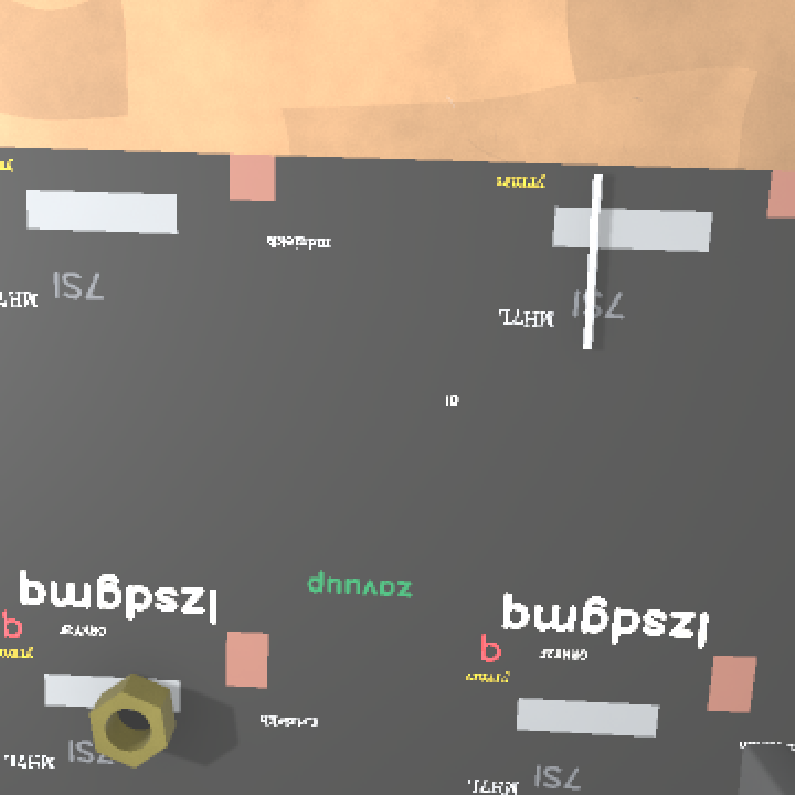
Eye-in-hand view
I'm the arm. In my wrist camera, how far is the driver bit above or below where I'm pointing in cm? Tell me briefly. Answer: Target offset 5.1 cm up.
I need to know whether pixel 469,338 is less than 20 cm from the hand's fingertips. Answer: no
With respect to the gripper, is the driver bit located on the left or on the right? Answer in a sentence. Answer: The answer is right.
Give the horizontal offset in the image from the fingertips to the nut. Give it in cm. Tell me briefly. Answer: Estimate: 10.4 cm left.
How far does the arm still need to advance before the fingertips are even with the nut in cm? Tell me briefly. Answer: Still 24.9 cm.
